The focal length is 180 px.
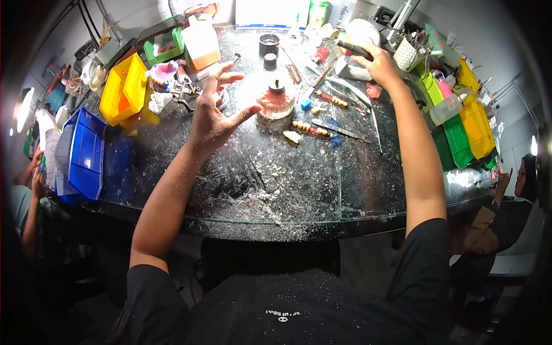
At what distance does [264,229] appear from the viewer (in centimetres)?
29.0

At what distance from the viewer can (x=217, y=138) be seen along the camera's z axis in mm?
241

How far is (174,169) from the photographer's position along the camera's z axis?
23.5 centimetres

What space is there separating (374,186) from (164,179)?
38.3 cm

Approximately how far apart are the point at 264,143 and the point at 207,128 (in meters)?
0.118

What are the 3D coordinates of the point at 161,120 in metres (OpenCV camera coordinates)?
(-0.262, -0.107, 0.315)

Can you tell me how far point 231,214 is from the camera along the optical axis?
28.8 cm

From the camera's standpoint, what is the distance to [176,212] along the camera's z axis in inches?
9.48

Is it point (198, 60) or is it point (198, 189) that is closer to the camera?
point (198, 189)

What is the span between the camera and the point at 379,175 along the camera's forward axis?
1.081 feet

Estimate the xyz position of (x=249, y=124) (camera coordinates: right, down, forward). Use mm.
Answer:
(-60, -85, 329)

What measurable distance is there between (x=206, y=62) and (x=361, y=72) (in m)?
0.393

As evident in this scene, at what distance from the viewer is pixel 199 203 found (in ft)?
0.941

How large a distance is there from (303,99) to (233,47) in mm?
253

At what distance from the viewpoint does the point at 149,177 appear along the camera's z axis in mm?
286

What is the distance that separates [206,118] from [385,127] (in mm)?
380

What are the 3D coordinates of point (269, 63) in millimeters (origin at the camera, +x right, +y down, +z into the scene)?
(-26, -242, 354)

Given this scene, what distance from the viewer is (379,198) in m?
0.318

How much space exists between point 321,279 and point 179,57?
623 millimetres

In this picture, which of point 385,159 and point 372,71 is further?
point 385,159
